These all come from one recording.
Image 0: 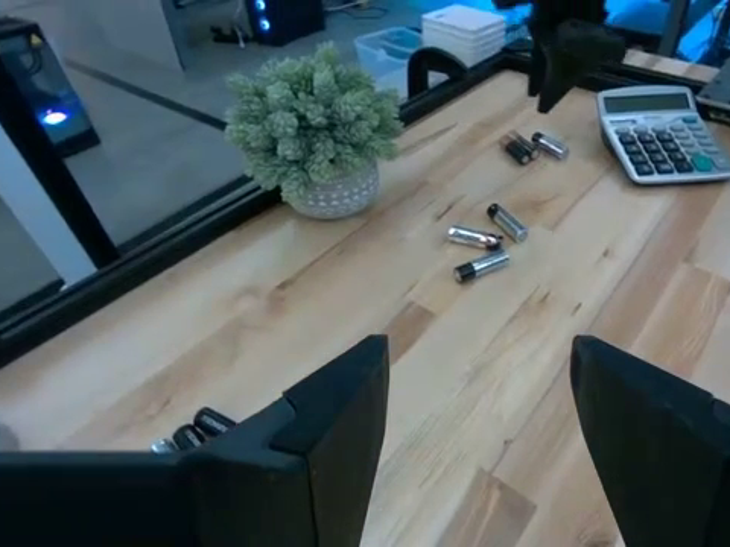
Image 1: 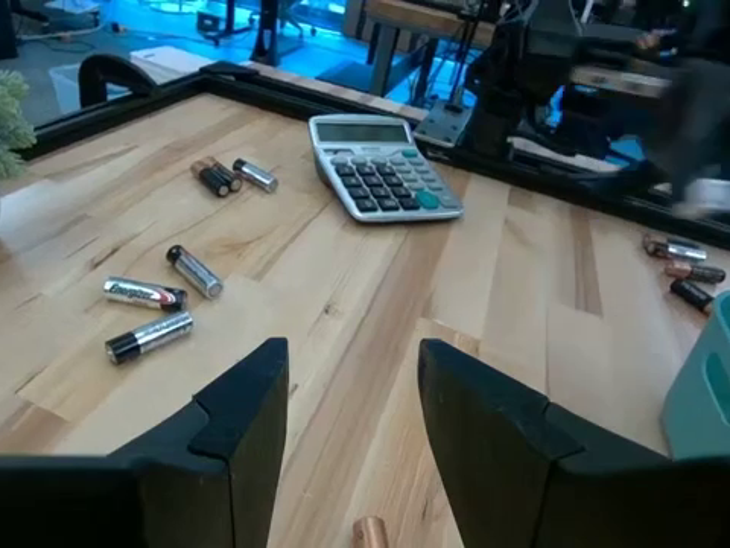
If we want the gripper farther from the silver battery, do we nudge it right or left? right
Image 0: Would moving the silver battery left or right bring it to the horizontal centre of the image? left
